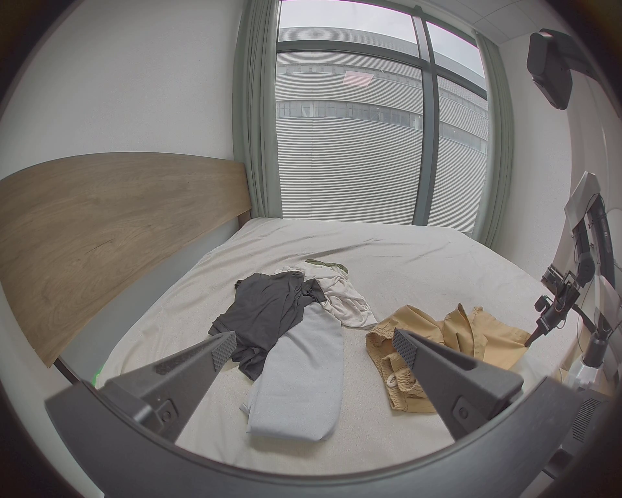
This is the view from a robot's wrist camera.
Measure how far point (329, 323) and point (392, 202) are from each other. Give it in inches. 58.4 in
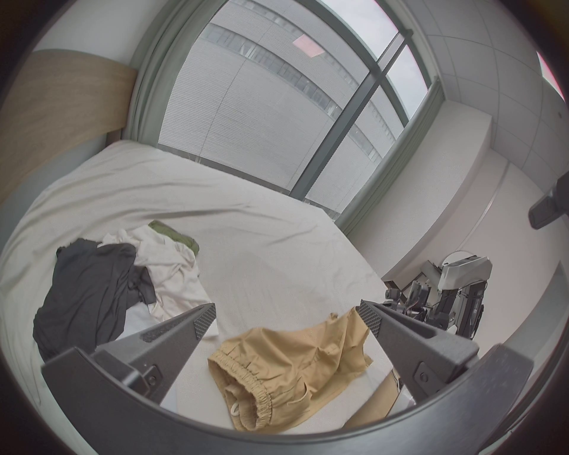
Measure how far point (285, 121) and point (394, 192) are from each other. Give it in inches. 66.3 in
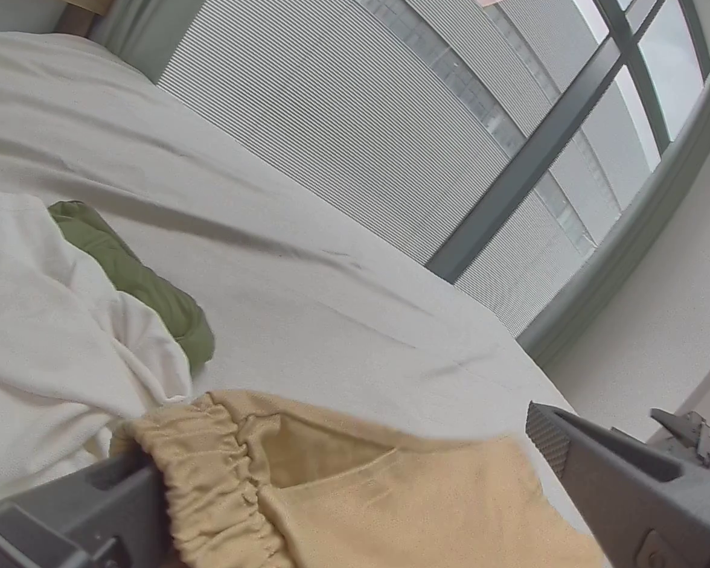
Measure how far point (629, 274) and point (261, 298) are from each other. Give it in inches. 88.3 in
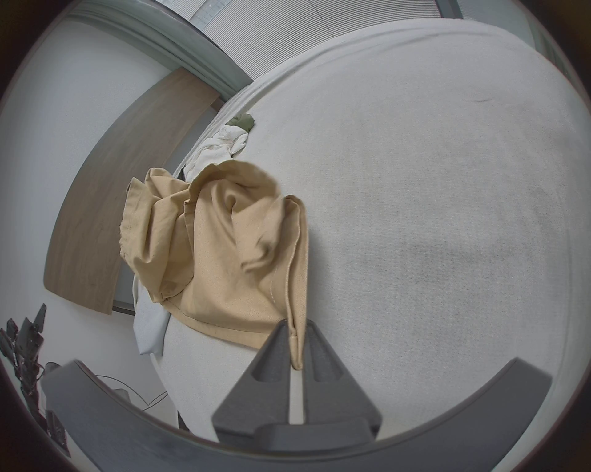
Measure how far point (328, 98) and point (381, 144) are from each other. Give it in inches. 5.5 in
